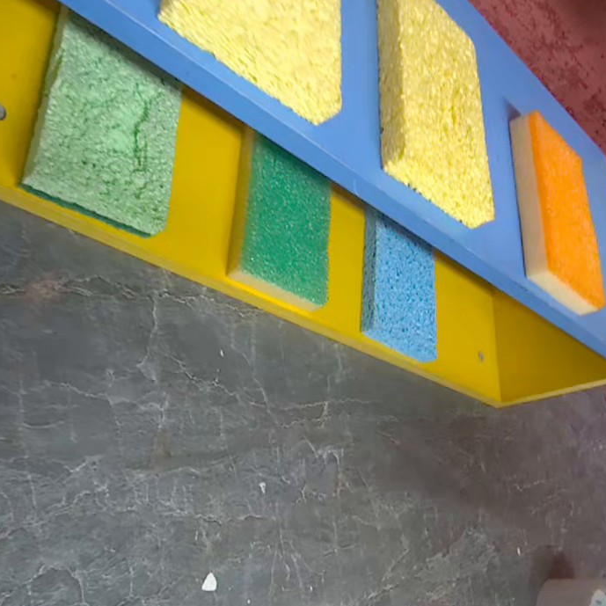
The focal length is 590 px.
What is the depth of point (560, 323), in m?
0.406
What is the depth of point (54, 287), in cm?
30.5
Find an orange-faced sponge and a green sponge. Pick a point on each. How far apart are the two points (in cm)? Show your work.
Orange-faced sponge: at (561, 245), depth: about 36.9 cm
Green sponge: at (104, 142), depth: about 31.1 cm
Offset across the image: about 26.5 cm
Depth offset = 36.9 - 31.1 = 5.8 cm
Straight-line distance = sqrt(offset across the image^2 + depth offset^2) = sqrt(26.5^2 + 5.8^2) = 27.1 cm
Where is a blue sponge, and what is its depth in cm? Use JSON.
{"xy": [397, 318], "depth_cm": 46.1}
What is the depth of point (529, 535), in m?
0.559
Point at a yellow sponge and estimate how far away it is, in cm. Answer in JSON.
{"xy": [427, 51], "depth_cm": 32.1}
